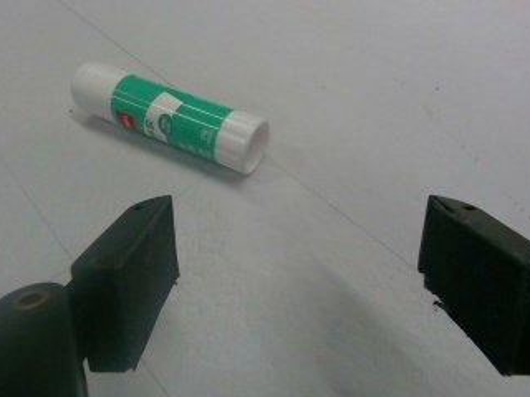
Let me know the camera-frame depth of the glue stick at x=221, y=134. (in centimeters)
15.0 cm.
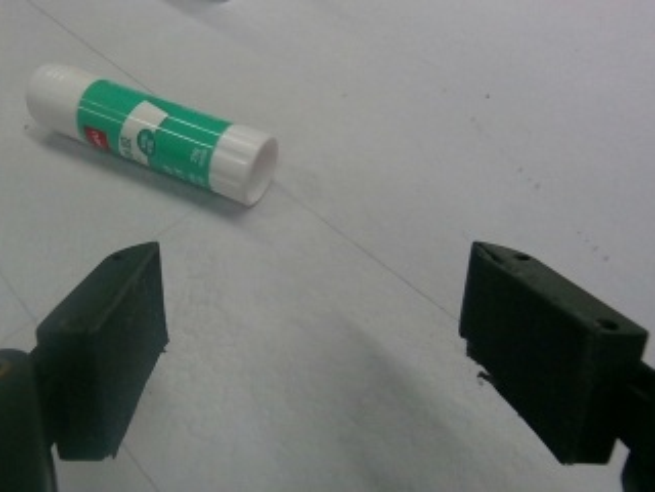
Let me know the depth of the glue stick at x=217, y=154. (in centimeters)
14.6 cm.
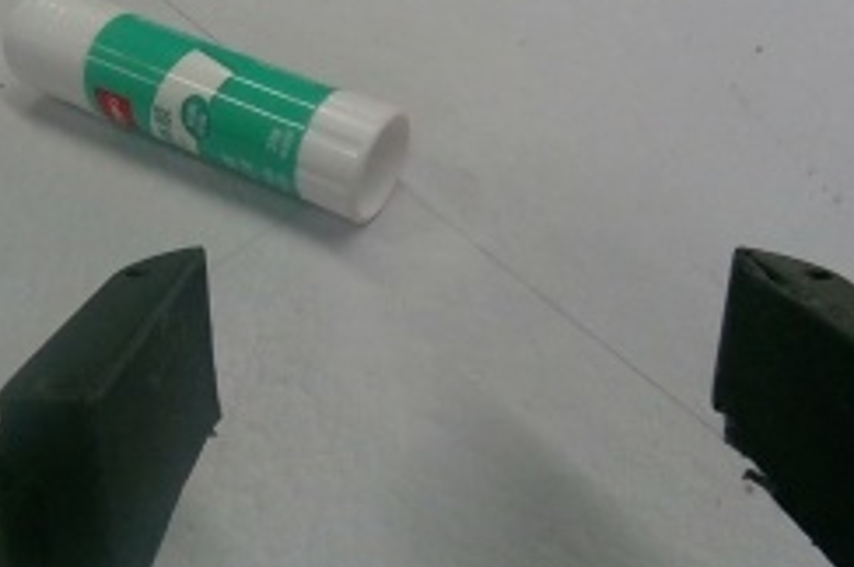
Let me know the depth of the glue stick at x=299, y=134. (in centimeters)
15.4 cm.
